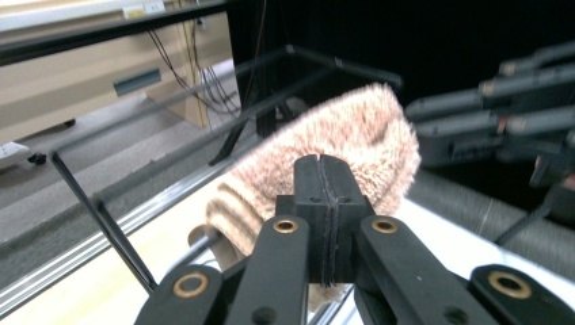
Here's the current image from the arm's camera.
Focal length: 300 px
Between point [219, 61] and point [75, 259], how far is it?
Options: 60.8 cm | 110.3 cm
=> 110.3 cm
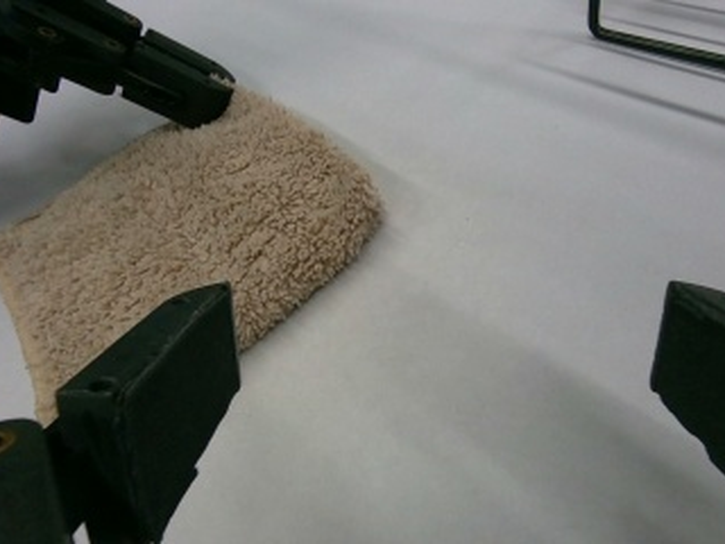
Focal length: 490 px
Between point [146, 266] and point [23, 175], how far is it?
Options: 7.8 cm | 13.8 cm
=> 13.8 cm
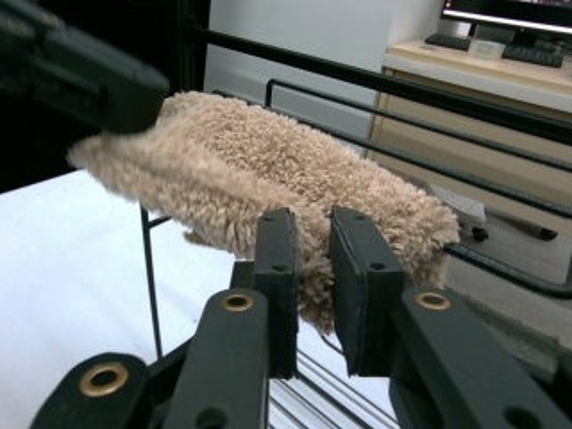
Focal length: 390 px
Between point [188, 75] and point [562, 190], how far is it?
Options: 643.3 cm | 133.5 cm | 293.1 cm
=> 133.5 cm
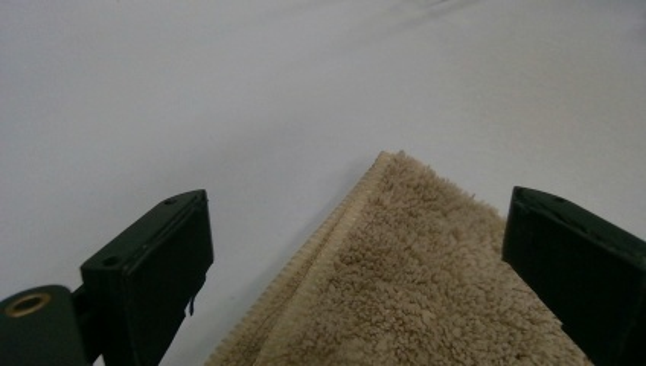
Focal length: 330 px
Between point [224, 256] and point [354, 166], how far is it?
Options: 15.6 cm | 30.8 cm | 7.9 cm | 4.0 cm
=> 7.9 cm
